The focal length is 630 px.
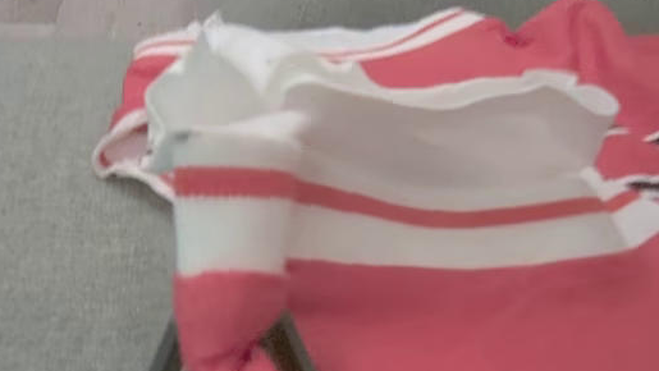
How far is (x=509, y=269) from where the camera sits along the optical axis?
0.15 meters

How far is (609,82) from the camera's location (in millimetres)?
260

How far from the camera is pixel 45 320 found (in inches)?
5.54

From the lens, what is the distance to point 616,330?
0.472 feet

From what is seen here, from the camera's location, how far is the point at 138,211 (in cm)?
17.7

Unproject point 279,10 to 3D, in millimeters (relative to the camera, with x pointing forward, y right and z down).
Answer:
(502, -40, -134)

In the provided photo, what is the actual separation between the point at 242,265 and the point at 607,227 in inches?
4.80

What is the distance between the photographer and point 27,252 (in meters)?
0.16

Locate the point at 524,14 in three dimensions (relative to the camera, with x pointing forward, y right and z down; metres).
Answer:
(0.500, 0.139, -0.123)

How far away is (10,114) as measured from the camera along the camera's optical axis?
21.5 cm

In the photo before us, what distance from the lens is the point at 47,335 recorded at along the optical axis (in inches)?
5.40

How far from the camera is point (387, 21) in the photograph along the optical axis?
18.82 inches

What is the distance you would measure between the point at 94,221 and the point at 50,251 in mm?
16

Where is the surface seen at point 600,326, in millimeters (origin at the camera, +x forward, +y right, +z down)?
(143, 59, 31)

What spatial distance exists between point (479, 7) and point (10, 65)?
0.35 metres
